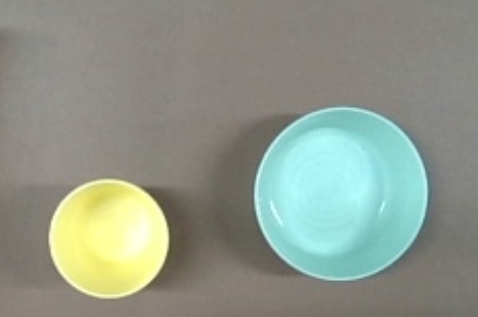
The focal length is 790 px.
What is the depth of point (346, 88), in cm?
58.5
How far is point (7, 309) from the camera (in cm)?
59.6
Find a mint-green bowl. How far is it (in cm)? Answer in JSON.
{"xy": [342, 194], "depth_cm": 58.9}
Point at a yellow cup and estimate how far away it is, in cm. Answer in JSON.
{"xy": [108, 238], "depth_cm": 58.8}
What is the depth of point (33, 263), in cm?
59.4
